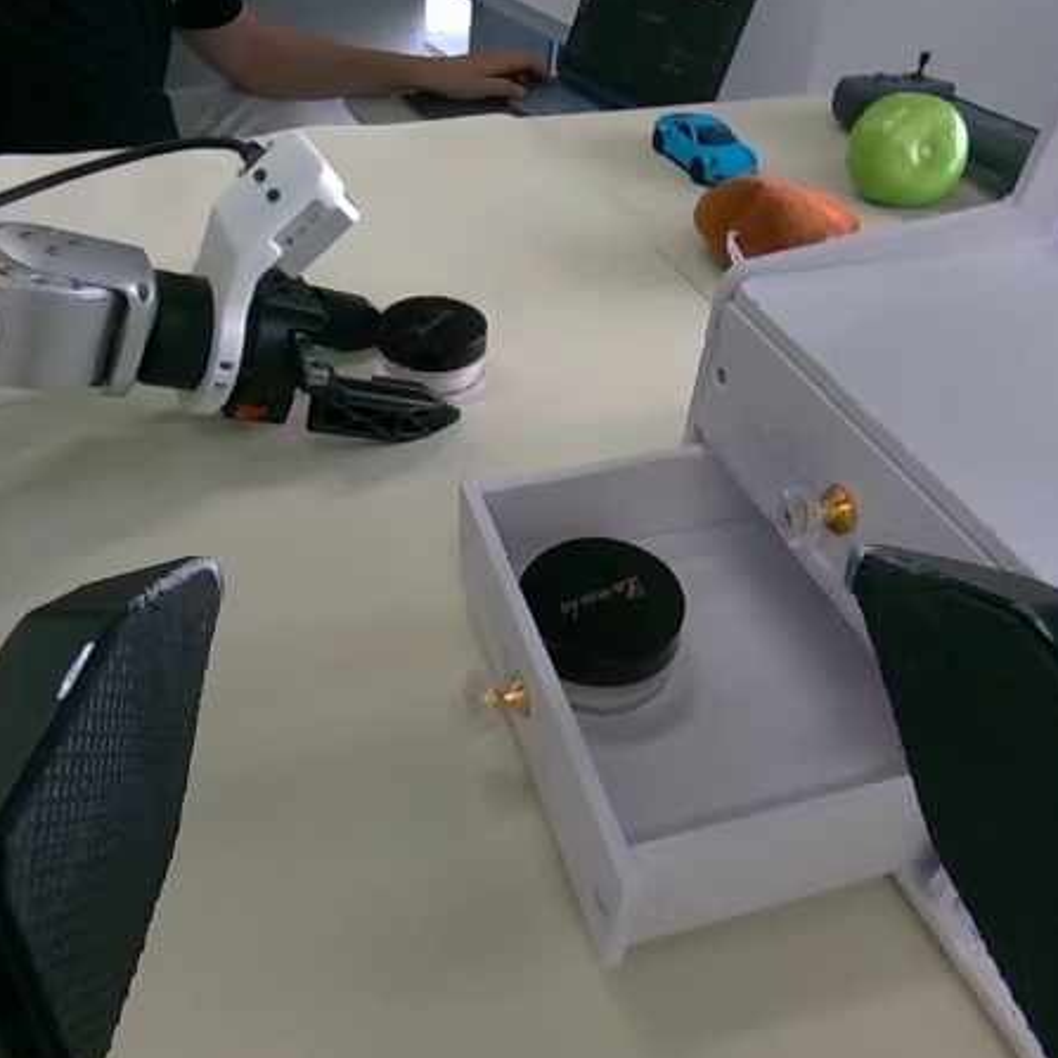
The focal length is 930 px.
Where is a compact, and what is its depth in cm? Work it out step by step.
Location: (607, 602)
Opposite edges: (578, 541), (650, 698)
Size in pixels = sqrt((650 - 578)^2 + (698 - 541)^2) = 173 px
Physical size: about 5.7 cm
Depth = focal length * physical size / size in pixels = 930 * 5.7 / 173 = 30.6 cm
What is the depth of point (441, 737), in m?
0.31
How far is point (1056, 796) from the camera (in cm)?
7.0
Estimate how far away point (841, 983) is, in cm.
25.2
